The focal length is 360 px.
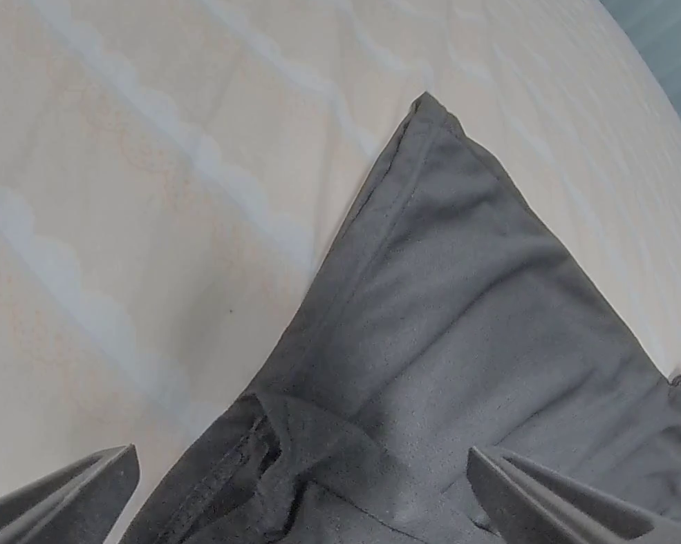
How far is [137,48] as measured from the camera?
0.143 metres

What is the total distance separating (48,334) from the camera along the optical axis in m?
0.101

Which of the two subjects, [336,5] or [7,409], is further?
[336,5]

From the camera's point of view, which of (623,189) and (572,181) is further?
(623,189)

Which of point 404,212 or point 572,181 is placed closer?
point 404,212

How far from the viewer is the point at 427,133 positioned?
18.4cm

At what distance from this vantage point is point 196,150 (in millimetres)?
145

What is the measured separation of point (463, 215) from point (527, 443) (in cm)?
12.7

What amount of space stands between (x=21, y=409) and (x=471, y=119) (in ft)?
0.963

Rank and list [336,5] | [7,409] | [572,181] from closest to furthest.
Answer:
[7,409], [336,5], [572,181]

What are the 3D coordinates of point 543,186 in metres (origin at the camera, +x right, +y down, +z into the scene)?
(0.156, -0.065, 0.256)

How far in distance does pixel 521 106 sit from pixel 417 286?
226 millimetres

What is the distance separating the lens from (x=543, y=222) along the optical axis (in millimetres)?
230

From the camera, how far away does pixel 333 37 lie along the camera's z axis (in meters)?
0.204

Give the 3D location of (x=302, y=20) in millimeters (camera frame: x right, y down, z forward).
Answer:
(-20, -158, 197)

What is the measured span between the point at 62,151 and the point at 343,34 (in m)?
0.181

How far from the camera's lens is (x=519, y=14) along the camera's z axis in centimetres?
36.6

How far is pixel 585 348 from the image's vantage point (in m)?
0.220

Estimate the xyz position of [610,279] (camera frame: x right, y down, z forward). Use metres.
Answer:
(0.237, 0.006, 0.277)

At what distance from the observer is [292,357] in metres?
0.131

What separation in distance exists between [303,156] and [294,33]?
0.299 ft

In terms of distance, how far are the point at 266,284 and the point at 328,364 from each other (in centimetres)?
4.1

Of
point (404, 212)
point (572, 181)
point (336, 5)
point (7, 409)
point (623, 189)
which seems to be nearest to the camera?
point (7, 409)
